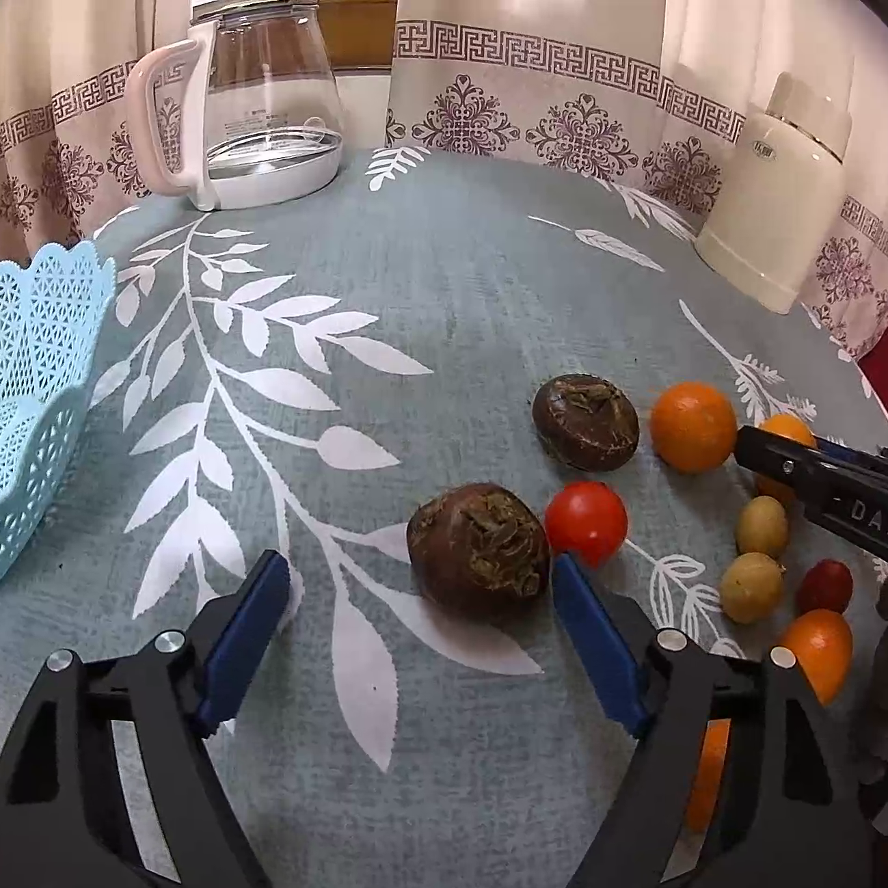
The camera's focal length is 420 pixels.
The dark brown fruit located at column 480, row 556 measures 3.9 centimetres across.
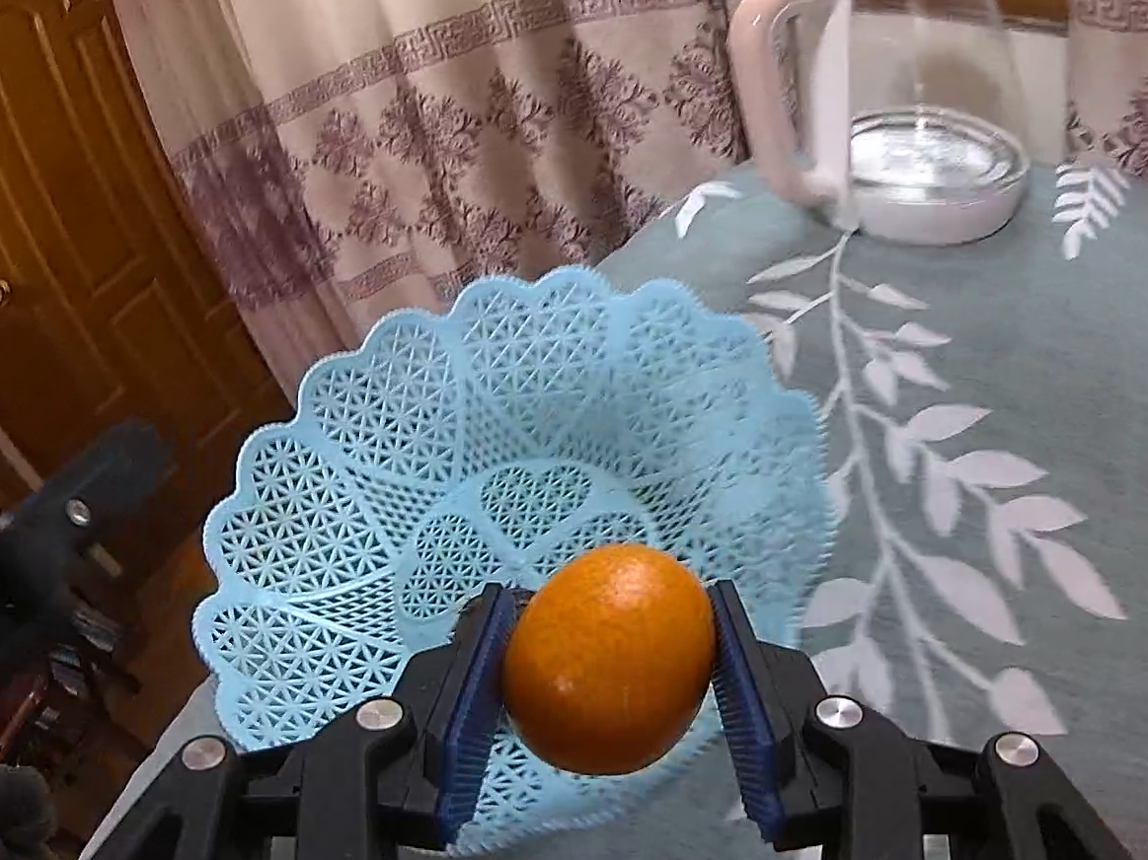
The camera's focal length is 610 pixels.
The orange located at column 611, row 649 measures 3.6 centimetres across.
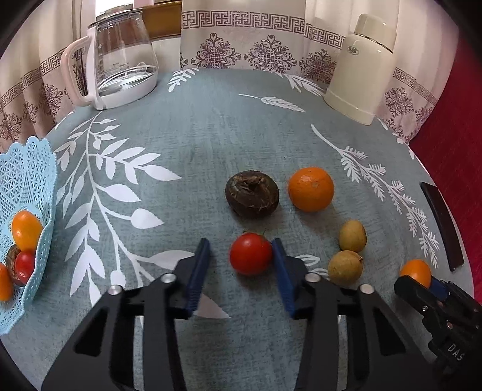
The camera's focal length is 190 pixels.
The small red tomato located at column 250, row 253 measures 2.6 centimetres across.
